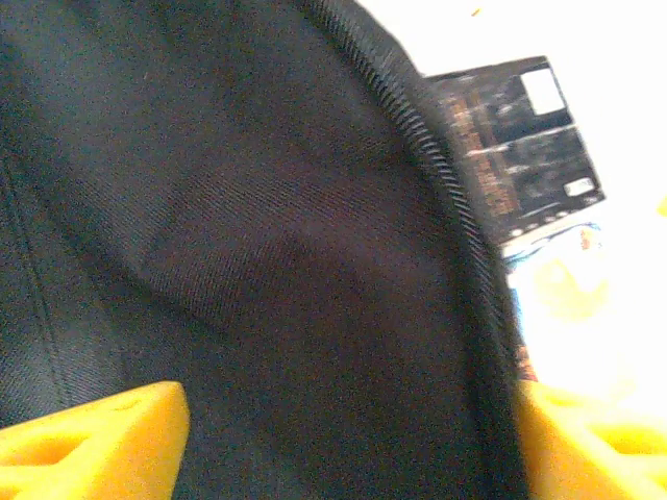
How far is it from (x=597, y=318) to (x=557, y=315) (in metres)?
0.050

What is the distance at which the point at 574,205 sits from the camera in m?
0.354

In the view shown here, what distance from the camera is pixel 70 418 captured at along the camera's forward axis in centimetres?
7.3

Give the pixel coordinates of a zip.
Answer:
(448, 186)

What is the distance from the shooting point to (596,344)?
35.7 cm

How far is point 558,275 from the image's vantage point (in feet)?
1.133

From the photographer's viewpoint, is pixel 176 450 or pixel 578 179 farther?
pixel 578 179

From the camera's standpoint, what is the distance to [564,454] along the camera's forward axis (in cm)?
6.7

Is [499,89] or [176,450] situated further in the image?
[499,89]

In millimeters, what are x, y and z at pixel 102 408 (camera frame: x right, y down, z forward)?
(-44, 31, 77)

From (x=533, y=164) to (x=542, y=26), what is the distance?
153 millimetres

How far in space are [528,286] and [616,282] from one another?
11.1cm

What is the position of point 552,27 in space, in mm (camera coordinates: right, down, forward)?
(213, -215, 396)

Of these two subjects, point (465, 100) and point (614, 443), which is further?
point (465, 100)

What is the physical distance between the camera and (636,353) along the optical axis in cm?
37.4

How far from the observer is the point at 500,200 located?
1.074 feet

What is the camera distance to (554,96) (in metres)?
0.369

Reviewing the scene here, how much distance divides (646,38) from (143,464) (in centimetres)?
59.6
